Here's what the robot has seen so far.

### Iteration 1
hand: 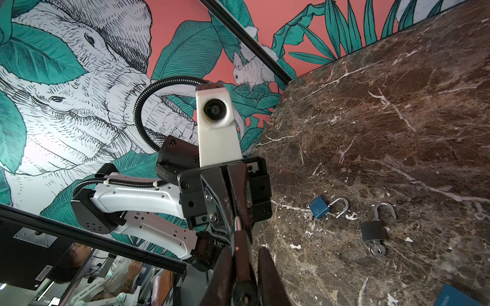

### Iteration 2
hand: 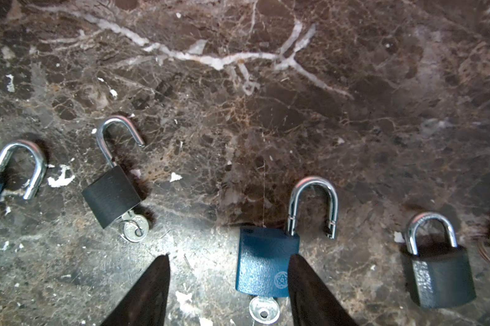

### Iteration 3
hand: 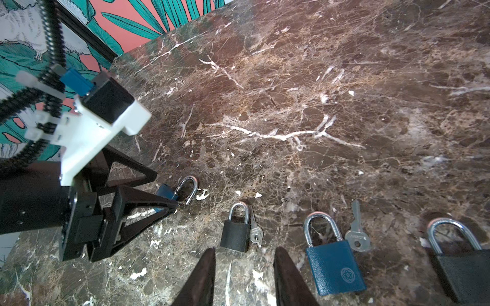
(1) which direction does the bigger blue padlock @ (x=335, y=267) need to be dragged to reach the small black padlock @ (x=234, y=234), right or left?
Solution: Left
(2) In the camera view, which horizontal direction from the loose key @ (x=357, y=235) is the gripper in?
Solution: Left
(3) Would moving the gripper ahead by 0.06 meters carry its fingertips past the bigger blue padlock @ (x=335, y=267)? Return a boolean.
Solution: True
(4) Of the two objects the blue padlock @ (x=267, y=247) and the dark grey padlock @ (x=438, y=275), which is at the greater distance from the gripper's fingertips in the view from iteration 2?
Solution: The dark grey padlock
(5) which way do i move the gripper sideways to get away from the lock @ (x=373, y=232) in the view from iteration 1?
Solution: Left
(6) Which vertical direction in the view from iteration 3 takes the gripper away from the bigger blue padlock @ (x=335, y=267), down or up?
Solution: Up
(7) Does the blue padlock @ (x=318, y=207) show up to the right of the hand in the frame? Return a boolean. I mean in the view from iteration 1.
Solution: True
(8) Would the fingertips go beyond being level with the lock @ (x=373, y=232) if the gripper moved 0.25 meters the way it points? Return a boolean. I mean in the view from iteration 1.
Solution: True
